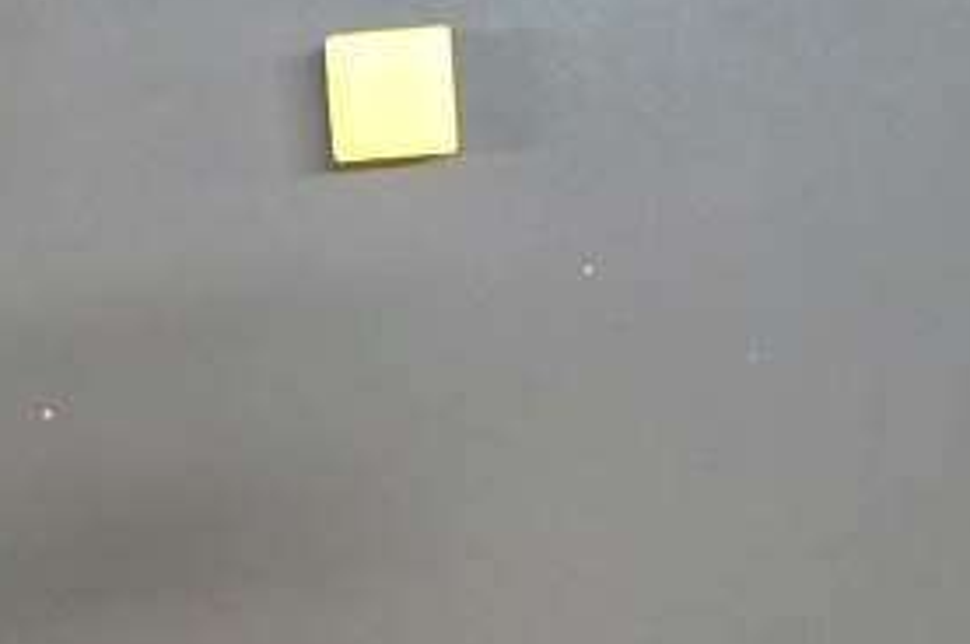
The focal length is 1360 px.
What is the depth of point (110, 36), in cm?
57.7
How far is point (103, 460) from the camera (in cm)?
61.0
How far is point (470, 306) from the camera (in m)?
0.59
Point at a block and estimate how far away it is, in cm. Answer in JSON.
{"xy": [393, 92], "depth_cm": 53.2}
